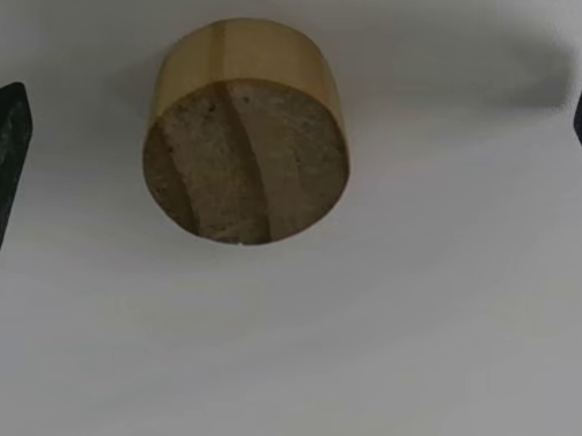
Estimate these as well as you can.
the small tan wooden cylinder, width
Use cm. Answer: about 2.9 cm
